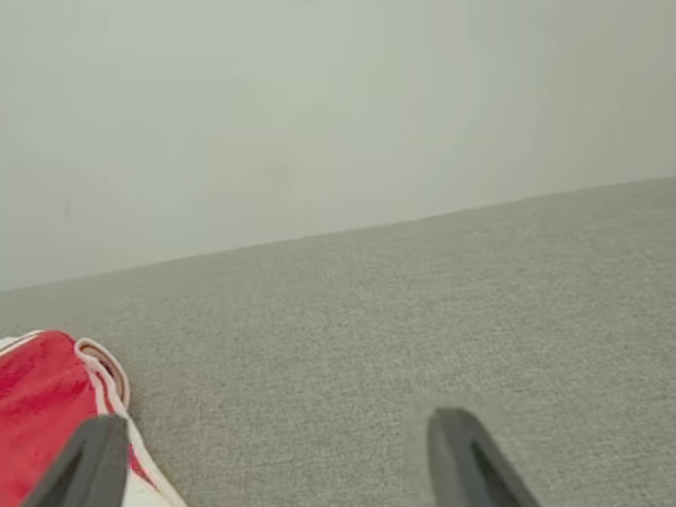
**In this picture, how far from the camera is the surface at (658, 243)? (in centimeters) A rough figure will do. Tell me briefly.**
40 cm from the camera.

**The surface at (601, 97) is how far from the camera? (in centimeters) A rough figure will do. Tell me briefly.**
That's 67 cm.

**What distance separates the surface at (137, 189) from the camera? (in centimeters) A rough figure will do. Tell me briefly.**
I'd estimate 65 cm.

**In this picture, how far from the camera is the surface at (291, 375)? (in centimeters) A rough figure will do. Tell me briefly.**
Estimated at 31 cm.

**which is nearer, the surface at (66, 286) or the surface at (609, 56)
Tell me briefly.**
It looks like the surface at (66, 286) is nearer.

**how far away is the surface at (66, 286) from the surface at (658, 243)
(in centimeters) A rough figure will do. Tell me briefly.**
Straight line: 34 cm.

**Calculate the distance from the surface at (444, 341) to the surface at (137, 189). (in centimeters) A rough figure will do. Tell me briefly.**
40 cm or so.

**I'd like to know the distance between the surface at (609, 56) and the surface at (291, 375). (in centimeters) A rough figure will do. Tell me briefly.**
It's about 47 cm.

